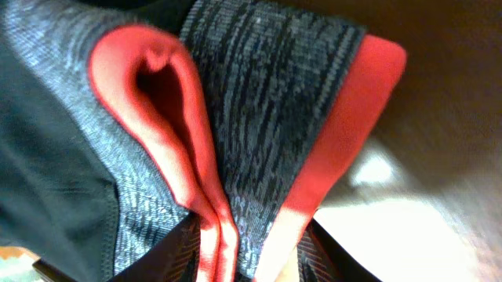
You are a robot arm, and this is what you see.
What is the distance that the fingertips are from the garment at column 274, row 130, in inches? Approx. 1.7in.
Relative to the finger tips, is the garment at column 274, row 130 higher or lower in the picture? Higher.
